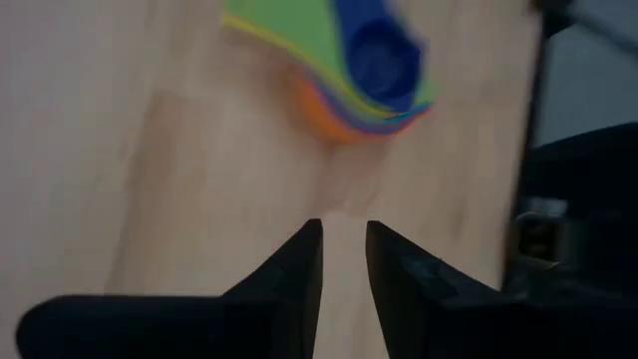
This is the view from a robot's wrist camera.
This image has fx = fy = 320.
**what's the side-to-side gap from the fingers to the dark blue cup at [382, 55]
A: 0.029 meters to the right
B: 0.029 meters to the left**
A

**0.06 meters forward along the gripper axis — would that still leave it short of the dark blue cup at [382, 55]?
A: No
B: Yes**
B

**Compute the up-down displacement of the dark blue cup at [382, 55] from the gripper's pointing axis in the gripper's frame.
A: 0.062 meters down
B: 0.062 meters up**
B

